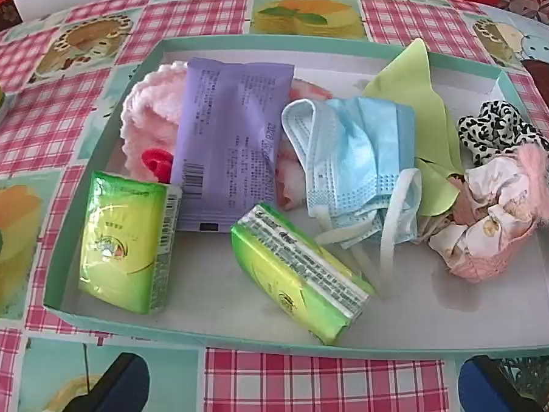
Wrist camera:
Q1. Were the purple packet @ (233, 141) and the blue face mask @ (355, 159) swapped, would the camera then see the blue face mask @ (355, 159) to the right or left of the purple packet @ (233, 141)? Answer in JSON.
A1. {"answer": "left"}

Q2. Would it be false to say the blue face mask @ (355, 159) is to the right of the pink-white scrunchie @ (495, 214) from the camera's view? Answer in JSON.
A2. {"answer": "yes"}

